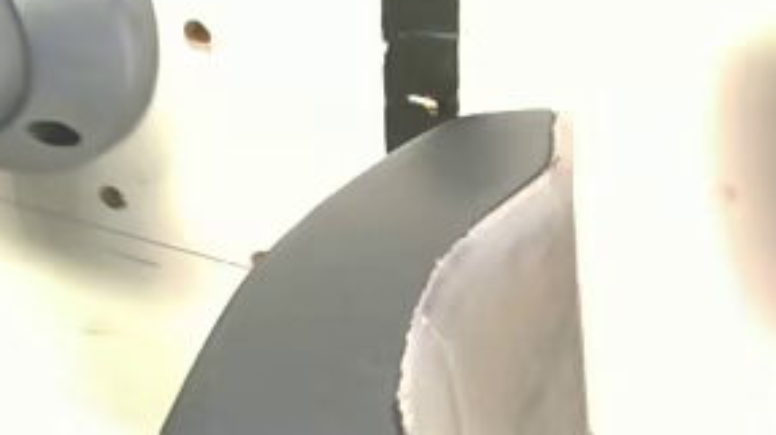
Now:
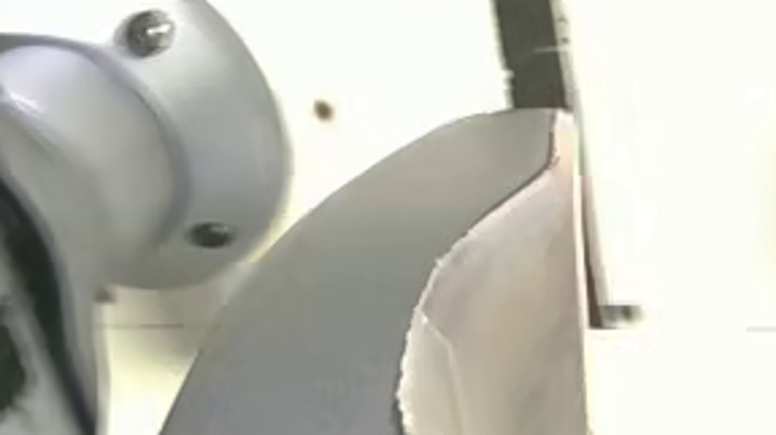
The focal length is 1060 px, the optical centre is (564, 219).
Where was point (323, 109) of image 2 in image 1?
[197, 31]
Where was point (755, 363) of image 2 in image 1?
[594, 397]
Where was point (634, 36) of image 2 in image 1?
[530, 45]
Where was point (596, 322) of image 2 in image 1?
hidden
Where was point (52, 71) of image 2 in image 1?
out of view
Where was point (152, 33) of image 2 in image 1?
out of view
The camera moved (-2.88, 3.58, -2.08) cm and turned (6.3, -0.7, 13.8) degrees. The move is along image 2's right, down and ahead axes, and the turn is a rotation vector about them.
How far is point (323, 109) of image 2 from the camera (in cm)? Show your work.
In image 1: (197, 31)
Lens distortion: small
Without the rotation = (197, 31) rotated by (-6.3, 0.7, -13.8) degrees = (195, 239)
Parallax in y = 239 - 109 = 130 px
Pixels from centre = 239 - 219 = 20 px
Depth = (focal length · move down - pixels from centre · move ahead) / parallax = (1060 · 3.58 - 20 · (-2.08)) / 130 = (3794.8 - (-41.6)) / 130 = 3836.4 / 130 = 29.5 cm
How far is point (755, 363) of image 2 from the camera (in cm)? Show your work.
In image 1: (594, 397)
Lens distortion: small
Without the rotation = (594, 397) rotated by (-6.3, 0.7, -13.8) degrees = (665, 504)
Parallax in y = 504 - 363 = 141 px
Pixels from centre = 504 - 219 = 285 px
Depth = (focal length · move down - pixels from centre · move ahead) / parallax = (1060 · 3.58 - 285 · (-2.08)) / 141 = (3794.8 - (-592.8)) / 141 = 4387.6 / 141 = 31.1 cm
